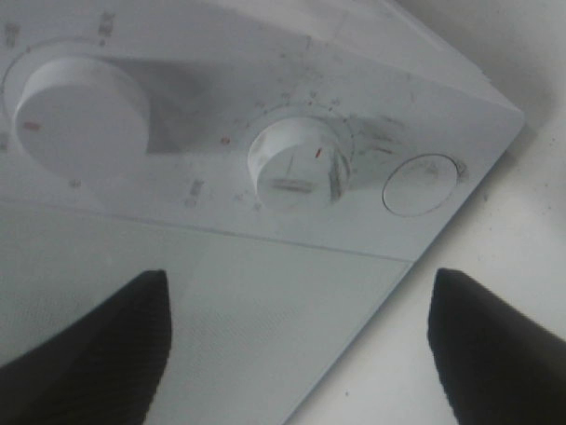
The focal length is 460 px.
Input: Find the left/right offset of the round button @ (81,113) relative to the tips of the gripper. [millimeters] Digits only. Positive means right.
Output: -61
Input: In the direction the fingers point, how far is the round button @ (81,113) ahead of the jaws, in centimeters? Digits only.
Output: 3.1
